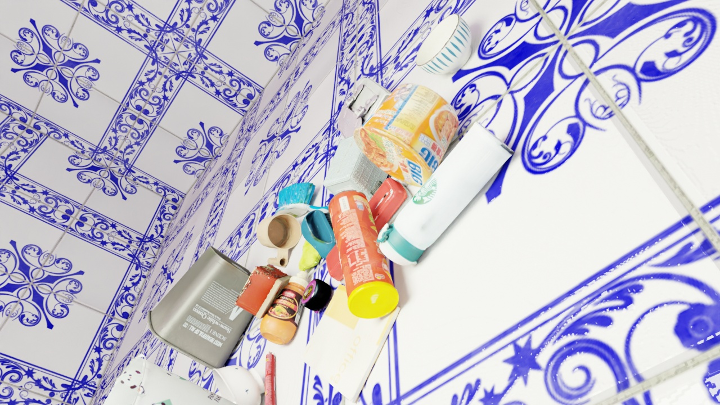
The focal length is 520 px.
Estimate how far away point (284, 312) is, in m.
0.96
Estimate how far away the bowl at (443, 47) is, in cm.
97.3
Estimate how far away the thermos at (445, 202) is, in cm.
72.3
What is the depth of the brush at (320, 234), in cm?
101.1
